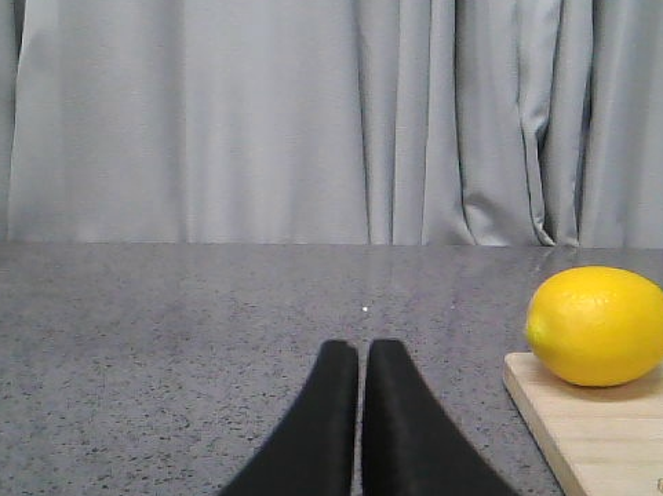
* **camera-to-pixel (553, 234) distance:** 74.8 centimeters
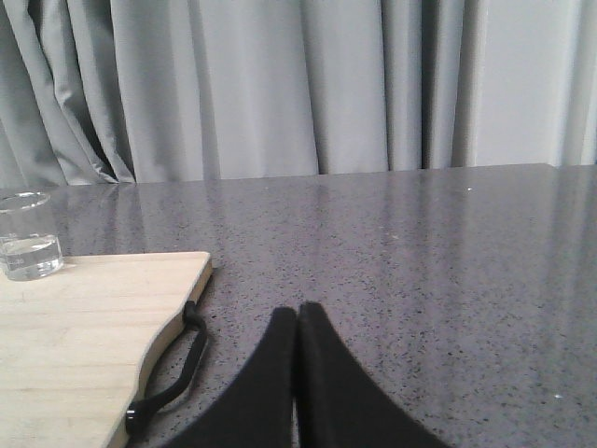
* **camera-to-pixel (347, 431) distance:** 6.4 centimeters
